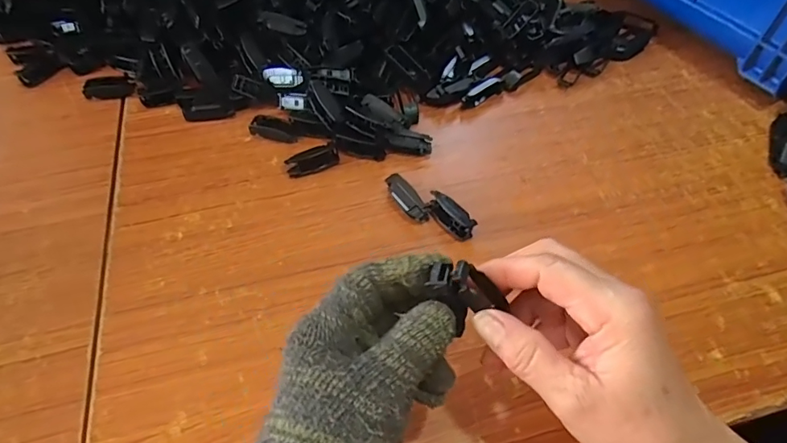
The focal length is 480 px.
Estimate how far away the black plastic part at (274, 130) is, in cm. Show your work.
Edges: (250, 122), (299, 135)
Actual span ≈ 4.9 cm
Span in pixels = √((299 - 250)² + (135 - 122)²) = 51 px
Depth = focal length × actual span / span in pixels = 480 × 4.9 / 51 = 46.1 cm
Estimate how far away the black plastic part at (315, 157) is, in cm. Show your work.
Edges: (286, 170), (338, 152)
Actual span ≈ 5.1 cm
Span in pixels = √((338 - 286)² + (170 - 152)²) = 55 px
Depth = focal length × actual span / span in pixels = 480 × 5.1 / 55 = 44.5 cm
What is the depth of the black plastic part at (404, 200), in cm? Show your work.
Edges: (388, 176), (426, 221)
Actual span ≈ 5.1 cm
Span in pixels = √((426 - 388)² + (221 - 176)²) = 59 px
Depth = focal length × actual span / span in pixels = 480 × 5.1 / 59 = 41.5 cm
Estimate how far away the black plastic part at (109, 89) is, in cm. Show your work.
Edges: (82, 88), (136, 86)
Actual span ≈ 5.6 cm
Span in pixels = √((136 - 82)² + (88 - 86)²) = 54 px
Depth = focal length × actual span / span in pixels = 480 × 5.6 / 54 = 49.8 cm
